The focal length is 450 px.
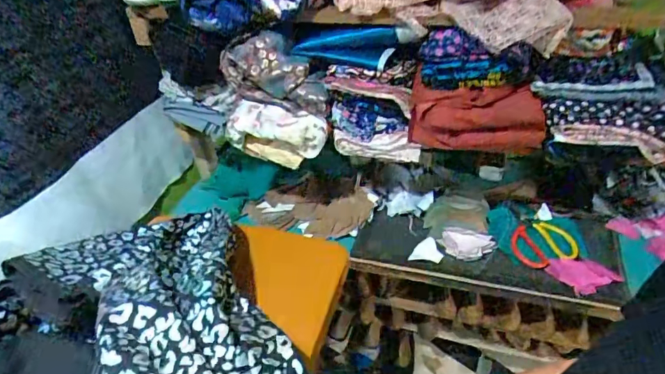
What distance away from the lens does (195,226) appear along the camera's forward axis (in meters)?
0.945

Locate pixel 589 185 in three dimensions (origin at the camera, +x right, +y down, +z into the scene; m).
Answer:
(0.592, -0.004, 1.038)

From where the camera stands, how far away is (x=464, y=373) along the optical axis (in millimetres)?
1373

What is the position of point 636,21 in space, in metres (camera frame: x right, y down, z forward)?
(0.478, -0.261, 0.713)

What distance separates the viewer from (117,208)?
4.246 feet

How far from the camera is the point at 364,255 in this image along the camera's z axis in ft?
3.278

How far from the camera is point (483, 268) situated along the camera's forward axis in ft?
3.014

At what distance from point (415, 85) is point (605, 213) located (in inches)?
21.41

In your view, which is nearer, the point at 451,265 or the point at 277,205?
the point at 451,265

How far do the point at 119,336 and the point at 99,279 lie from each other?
20.9 centimetres

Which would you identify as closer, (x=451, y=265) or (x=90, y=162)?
(x=451, y=265)

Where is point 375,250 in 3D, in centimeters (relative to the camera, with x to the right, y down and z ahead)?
(9.7, 14.2, 99.9)

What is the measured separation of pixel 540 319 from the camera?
3.308 feet

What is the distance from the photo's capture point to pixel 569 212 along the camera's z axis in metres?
1.010

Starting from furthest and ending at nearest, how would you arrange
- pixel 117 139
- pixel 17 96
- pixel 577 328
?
pixel 117 139, pixel 577 328, pixel 17 96

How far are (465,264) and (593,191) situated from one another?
1.205ft

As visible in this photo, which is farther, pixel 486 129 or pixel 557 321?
pixel 557 321

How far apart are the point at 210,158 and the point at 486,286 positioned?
82.0 centimetres

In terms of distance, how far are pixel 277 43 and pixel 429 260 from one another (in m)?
0.540

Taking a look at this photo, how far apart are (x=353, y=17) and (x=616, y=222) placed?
0.719 metres

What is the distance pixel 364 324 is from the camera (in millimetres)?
1358

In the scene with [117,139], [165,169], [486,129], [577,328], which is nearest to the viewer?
[486,129]

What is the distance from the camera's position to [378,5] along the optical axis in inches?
30.47
